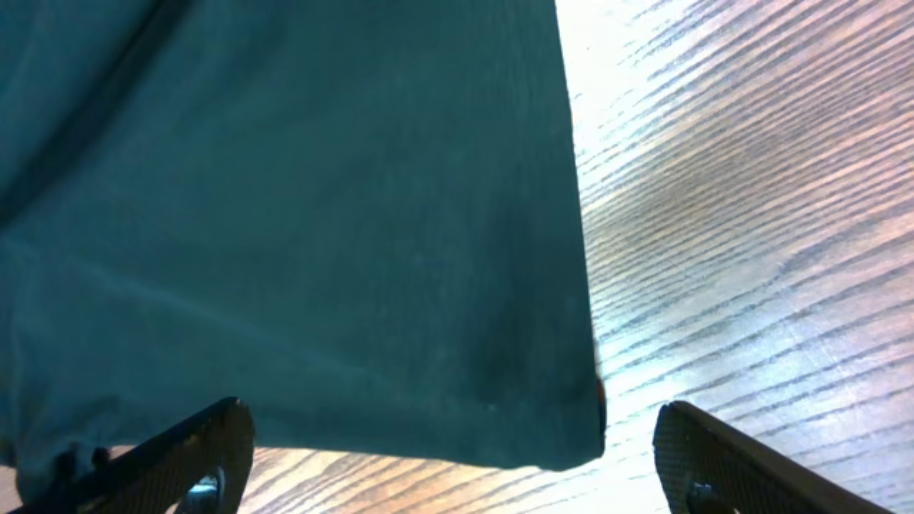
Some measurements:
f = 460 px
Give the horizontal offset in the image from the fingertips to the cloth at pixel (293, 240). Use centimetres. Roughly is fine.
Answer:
Close to 8 cm left.
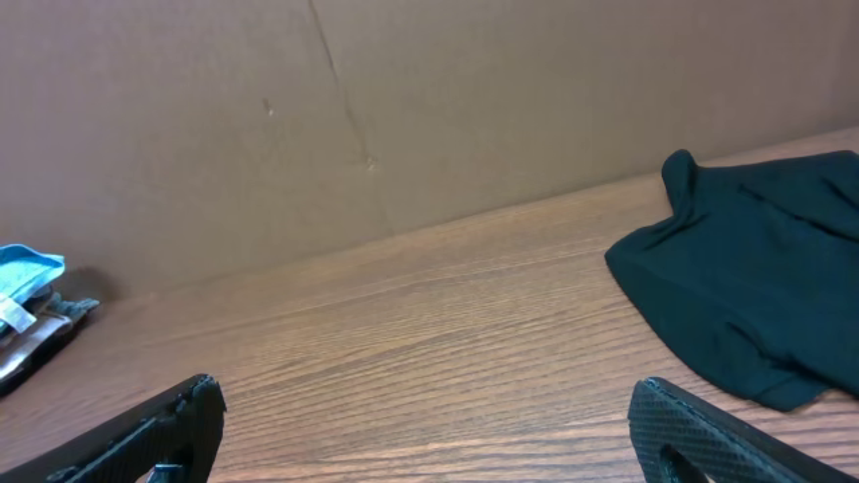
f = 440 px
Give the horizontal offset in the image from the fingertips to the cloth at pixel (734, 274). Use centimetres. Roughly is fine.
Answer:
Close to 25 cm right.
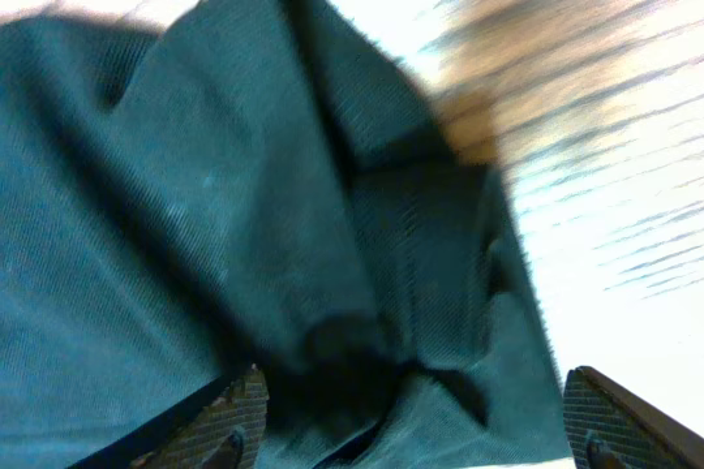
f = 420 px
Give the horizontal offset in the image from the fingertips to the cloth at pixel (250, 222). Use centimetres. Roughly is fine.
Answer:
Close to 5 cm left.
